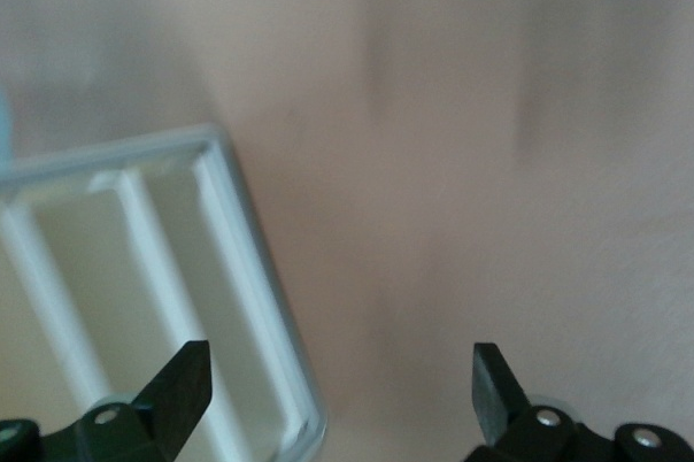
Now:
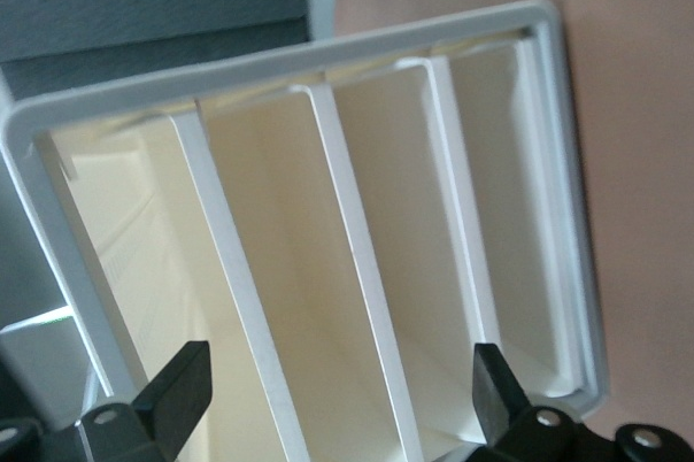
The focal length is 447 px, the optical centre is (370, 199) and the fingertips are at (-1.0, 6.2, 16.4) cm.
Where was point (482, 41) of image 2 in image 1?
[168, 156]
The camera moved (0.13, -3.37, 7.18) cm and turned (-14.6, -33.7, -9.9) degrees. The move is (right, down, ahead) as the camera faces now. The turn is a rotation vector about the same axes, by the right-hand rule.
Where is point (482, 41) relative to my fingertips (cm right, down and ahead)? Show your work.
Same point in image 1: (168, 156)
Lens distortion: small, but the shift is too small to rely on once the turn is undone
Depth ≈ 26.2 cm
Right of the camera = (x - centre x) * depth / focal length = (482 - 370) * 26.2 / 447 = 6.6 cm
Down from the camera = (y - centre y) * depth / focal length = (41 - 199) * 26.2 / 447 = -9.3 cm
Offset = (right, down, depth) - fingertips = (6.6, -9.3, 26.2) - (-1.0, 6.2, 16.4) = (7.6, -15.5, 9.8) cm
Would closing now pinch that exact spot? no
